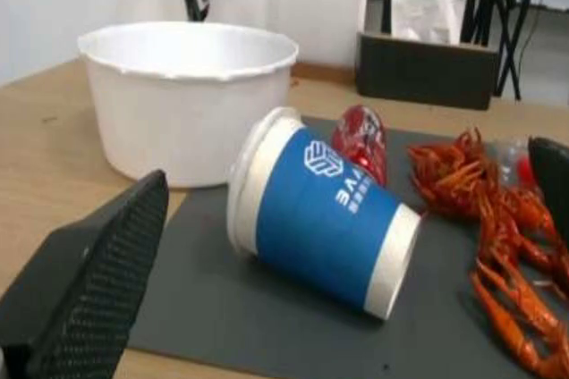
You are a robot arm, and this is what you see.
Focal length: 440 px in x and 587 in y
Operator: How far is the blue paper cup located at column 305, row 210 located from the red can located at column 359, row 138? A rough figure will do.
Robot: 11 centimeters
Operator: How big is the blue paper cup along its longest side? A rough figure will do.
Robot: 12 centimeters
